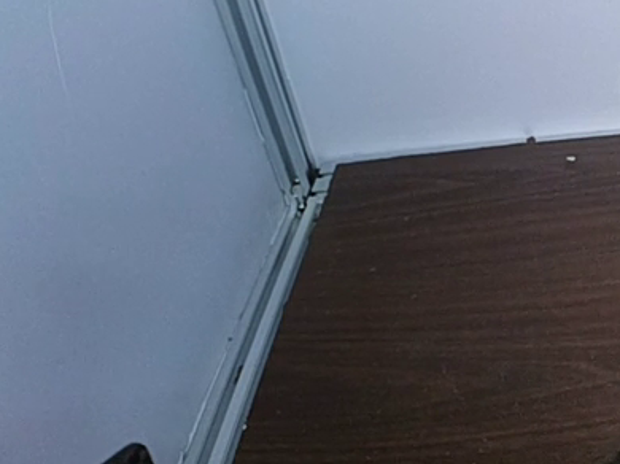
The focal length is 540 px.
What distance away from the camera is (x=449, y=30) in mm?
413

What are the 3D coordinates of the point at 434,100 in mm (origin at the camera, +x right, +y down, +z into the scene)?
(109, -116, 453)

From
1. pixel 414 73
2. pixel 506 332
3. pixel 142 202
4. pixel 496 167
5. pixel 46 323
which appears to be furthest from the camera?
pixel 414 73

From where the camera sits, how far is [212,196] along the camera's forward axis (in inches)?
15.02

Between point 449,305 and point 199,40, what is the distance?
0.261 m

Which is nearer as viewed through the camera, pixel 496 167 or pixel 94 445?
pixel 94 445

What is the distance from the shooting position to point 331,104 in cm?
48.1

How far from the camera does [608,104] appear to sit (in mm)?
409

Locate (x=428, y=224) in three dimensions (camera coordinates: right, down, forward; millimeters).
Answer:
(84, -5, 375)

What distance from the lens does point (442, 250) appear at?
0.349 m

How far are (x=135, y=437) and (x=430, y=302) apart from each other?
18.8 cm

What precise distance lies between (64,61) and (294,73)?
25.5cm

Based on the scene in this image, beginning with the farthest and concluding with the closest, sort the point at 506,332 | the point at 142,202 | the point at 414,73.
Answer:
the point at 414,73 > the point at 142,202 > the point at 506,332

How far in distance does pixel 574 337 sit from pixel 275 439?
0.551ft

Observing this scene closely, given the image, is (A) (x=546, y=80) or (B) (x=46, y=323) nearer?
(B) (x=46, y=323)

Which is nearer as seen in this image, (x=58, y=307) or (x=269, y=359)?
(x=58, y=307)

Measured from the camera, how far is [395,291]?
1.089 ft

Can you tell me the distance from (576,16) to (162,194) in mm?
347

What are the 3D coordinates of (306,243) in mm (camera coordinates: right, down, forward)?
(-3, 9, 403)

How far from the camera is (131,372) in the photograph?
0.279 metres

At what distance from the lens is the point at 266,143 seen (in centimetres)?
47.6

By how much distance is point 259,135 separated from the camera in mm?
468

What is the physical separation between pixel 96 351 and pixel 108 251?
2.12 inches
